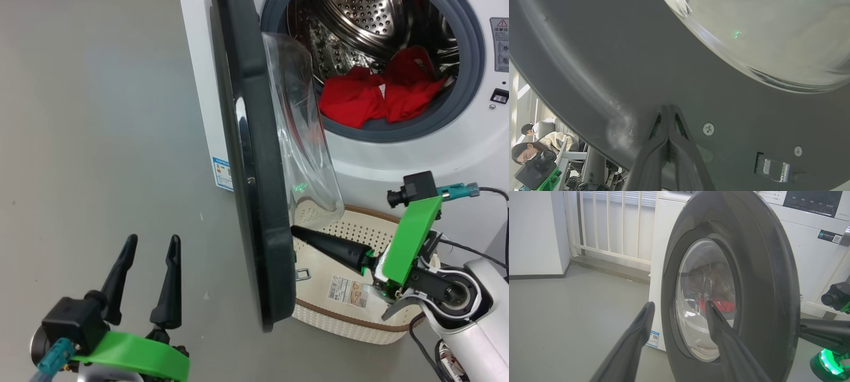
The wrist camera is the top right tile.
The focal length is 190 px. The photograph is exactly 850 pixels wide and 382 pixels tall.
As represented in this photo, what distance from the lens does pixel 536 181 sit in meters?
0.19

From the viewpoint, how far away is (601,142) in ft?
0.34

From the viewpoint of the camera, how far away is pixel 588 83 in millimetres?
102

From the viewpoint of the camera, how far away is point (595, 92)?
104mm

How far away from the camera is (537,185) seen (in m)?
0.19
